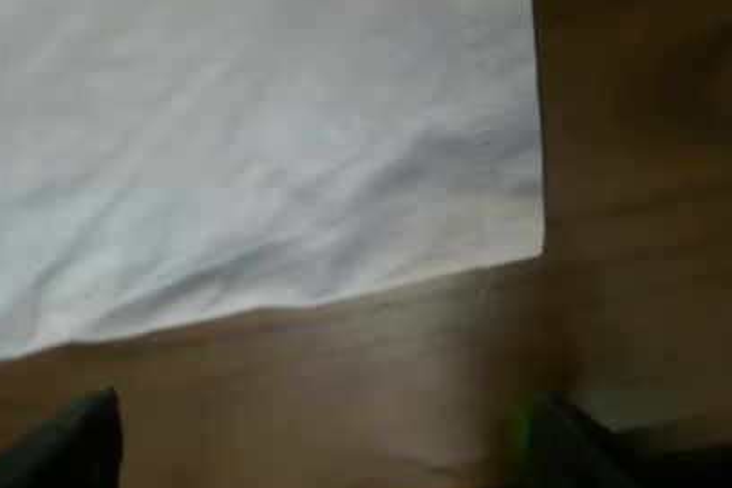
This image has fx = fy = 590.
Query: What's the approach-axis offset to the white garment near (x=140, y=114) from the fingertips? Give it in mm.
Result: It's 116mm.
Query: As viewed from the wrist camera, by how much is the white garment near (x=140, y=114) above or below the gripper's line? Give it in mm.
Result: Shift 23mm up to line up.
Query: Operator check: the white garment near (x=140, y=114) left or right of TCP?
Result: Left, as far as I can tell.
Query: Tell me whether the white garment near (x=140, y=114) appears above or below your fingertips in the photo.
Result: The white garment near (x=140, y=114) appears above the fingertips in the photo.
